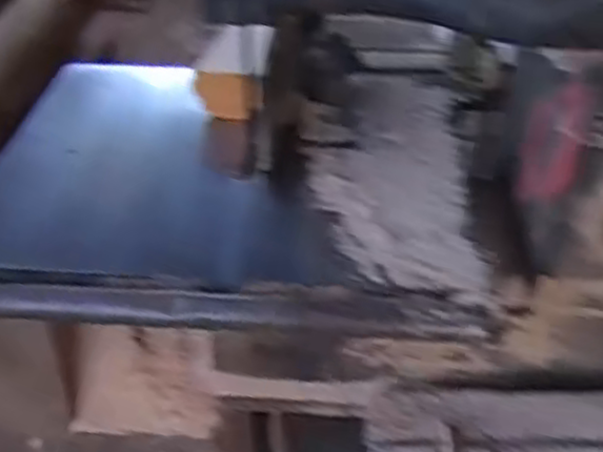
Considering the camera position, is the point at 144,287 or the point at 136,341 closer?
the point at 144,287

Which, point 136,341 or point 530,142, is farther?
point 136,341

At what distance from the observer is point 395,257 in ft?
3.547

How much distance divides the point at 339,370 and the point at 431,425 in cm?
20.3

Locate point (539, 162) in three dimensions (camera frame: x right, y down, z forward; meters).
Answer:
(0.339, -0.091, 1.120)

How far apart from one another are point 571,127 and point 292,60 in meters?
0.454

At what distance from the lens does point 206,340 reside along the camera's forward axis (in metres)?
1.290

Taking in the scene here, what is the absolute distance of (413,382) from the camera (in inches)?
50.50

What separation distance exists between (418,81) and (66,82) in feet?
2.185

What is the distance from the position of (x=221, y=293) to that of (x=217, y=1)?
0.376 metres

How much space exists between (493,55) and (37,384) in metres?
1.023

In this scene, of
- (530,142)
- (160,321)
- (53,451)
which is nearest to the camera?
(160,321)

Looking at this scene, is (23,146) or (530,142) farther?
(23,146)

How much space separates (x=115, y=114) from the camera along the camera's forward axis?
1427mm

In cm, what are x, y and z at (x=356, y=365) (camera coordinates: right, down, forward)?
(9.1, 23.3, 130.1)

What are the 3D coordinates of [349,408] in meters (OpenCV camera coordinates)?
(0.082, 0.309, 1.317)

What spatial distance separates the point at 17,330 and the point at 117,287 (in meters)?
0.344

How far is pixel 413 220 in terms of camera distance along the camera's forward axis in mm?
1141

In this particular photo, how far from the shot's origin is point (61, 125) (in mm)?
1371

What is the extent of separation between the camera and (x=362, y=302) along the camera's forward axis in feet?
3.346

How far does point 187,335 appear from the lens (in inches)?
50.78

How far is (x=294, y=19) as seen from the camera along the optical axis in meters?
1.196

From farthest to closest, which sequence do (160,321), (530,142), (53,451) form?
(53,451), (530,142), (160,321)
